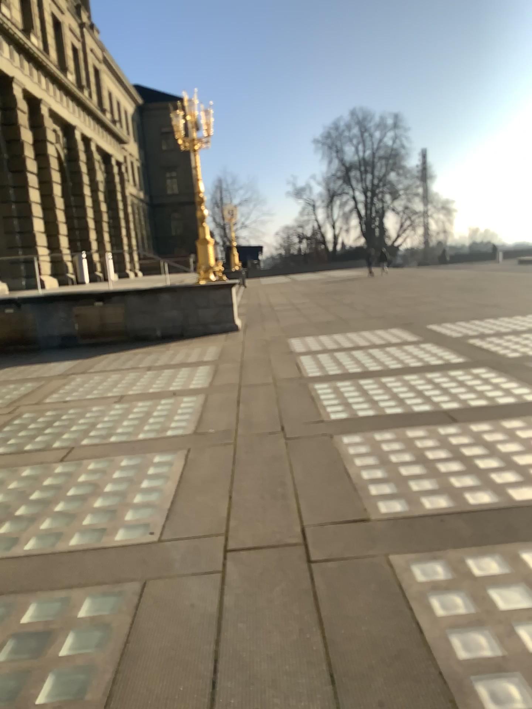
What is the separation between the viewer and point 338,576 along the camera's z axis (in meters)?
2.79

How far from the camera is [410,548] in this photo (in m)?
2.99

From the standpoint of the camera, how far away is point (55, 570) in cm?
305

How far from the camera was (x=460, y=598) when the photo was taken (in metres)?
2.52

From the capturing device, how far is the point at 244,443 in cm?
495

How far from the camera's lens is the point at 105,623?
2586mm

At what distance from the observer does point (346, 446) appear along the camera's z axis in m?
4.62

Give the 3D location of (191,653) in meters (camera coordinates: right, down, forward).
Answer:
(-0.30, 1.24, 2.34)

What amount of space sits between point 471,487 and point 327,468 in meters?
1.03

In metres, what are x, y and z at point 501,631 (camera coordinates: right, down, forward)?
(0.94, 1.13, 2.30)

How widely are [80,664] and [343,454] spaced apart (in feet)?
8.38

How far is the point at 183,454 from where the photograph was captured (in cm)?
482

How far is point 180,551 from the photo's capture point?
318 centimetres

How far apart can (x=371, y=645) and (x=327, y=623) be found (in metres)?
0.23

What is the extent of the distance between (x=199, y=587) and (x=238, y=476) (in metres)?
1.45

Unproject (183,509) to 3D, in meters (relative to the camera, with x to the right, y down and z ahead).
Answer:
(-0.53, 1.05, 3.74)
